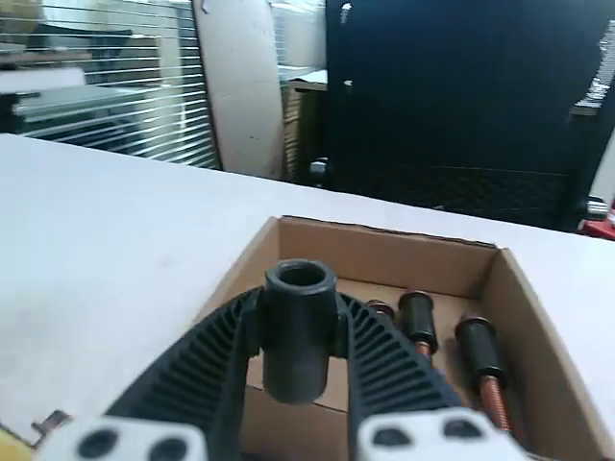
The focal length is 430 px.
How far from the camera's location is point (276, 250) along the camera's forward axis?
29.0cm

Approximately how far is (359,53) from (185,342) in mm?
658

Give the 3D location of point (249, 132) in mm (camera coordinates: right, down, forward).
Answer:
(-180, -266, 1163)

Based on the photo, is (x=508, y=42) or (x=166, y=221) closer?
(x=166, y=221)

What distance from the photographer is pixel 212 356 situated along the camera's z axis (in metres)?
0.096

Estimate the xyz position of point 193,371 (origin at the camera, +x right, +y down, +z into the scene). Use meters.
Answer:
(-0.026, 0.030, 0.092)

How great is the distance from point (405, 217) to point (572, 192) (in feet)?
1.435

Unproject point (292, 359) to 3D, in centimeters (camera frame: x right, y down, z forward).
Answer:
(-0.6, 3.5, 11.9)

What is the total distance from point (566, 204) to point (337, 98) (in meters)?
0.399

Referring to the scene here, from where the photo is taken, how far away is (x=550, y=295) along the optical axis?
0.283m

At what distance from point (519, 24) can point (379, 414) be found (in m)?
0.665

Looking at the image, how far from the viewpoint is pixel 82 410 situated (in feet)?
0.607

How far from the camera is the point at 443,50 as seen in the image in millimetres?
640

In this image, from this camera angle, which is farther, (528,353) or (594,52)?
(594,52)

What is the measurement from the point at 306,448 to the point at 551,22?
2.106 feet

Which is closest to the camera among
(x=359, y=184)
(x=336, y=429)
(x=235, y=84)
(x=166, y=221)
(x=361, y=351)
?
(x=361, y=351)

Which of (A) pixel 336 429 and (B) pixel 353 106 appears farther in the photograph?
(B) pixel 353 106

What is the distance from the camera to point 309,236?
29.3 centimetres

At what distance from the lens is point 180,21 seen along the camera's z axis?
1128 millimetres

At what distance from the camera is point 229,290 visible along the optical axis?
0.206 metres

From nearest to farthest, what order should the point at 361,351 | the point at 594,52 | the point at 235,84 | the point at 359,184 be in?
the point at 361,351 < the point at 594,52 < the point at 359,184 < the point at 235,84

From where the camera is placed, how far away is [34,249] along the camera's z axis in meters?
0.296

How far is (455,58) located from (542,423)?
58.1 centimetres
